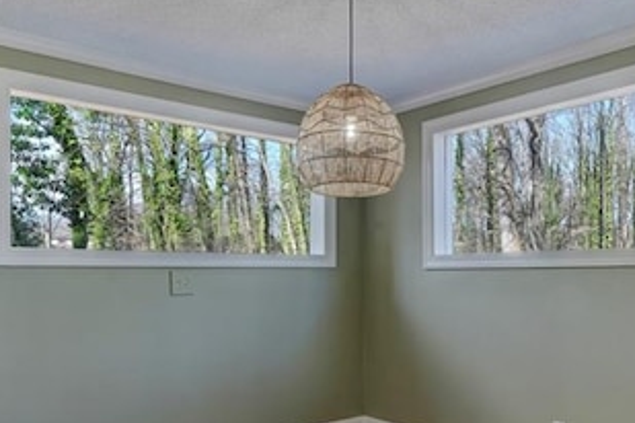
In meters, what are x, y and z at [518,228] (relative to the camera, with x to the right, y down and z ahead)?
(1.26, 0.11, 3.74)

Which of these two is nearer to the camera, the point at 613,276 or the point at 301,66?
the point at 613,276

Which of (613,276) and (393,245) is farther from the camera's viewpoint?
(393,245)

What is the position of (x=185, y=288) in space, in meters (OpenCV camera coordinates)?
(-0.79, 0.50, 4.04)

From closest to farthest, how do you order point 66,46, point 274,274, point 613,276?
point 613,276
point 66,46
point 274,274

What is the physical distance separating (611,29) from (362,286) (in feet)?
8.46

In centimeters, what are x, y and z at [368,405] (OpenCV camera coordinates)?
(40, 150, 466)

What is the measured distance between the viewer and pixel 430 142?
435cm

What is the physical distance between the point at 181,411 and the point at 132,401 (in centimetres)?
31

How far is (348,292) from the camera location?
4742mm

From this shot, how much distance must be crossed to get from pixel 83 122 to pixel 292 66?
123 centimetres

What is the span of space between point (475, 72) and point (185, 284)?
2.23 m

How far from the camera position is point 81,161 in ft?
12.7

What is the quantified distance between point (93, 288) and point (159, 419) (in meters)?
0.88

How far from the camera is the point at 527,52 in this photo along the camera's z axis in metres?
3.47

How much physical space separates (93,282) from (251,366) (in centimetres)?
113

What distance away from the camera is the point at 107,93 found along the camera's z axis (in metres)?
3.92

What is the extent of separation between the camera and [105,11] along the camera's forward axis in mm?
3248

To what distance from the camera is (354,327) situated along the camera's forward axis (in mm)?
4748

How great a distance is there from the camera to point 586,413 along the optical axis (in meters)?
3.12

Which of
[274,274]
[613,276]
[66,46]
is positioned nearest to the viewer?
[613,276]

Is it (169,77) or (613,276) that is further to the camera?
(169,77)

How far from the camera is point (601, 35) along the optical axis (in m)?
3.15
